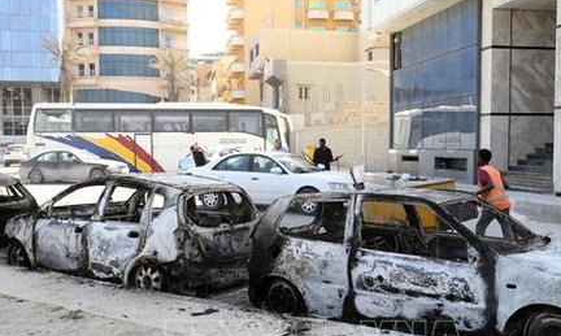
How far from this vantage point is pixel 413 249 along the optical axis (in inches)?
207

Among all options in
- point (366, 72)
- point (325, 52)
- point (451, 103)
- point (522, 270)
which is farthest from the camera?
point (325, 52)

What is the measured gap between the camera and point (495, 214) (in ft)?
18.0

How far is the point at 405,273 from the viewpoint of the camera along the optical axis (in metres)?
4.99

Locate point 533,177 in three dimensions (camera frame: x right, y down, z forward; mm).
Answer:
(7214, 263, 16346)

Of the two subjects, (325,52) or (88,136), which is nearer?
(88,136)

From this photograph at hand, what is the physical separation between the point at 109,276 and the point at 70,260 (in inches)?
27.5

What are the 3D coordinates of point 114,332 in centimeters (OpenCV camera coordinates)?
(-138, 138, 505)

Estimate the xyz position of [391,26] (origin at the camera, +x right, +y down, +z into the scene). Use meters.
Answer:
(4.59, -5.85, 23.79)

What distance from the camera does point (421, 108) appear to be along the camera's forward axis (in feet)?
72.0

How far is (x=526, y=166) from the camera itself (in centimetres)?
1719

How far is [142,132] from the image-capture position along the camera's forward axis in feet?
81.7

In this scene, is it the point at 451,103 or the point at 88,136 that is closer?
the point at 451,103

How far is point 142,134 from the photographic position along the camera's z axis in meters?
24.9

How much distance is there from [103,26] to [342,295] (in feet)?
248

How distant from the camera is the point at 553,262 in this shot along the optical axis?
181 inches

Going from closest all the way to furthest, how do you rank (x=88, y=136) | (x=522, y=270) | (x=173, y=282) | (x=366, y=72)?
(x=522, y=270), (x=173, y=282), (x=88, y=136), (x=366, y=72)

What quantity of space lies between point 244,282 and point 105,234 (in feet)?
5.54

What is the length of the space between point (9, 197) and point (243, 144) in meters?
15.6

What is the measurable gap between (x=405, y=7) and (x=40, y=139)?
51.0ft

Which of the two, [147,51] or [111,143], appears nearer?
[111,143]

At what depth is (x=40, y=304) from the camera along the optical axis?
5.93 meters

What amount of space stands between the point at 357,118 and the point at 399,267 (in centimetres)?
2669
